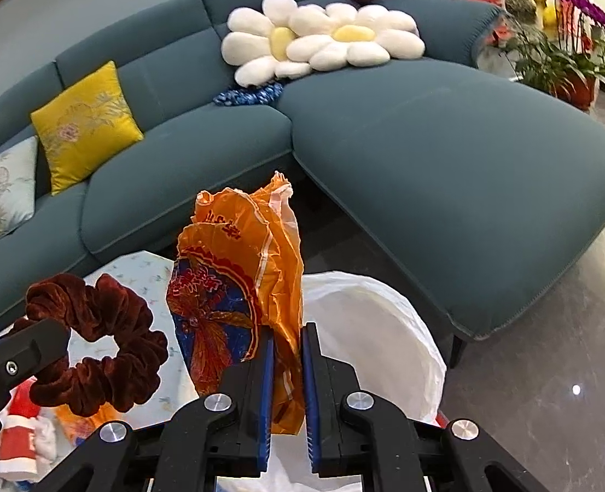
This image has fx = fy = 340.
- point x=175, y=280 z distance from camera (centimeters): 16.1
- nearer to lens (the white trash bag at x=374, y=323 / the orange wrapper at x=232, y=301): orange wrapper
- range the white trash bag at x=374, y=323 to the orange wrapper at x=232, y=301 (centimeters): 26.7
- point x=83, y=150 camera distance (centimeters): 102.9
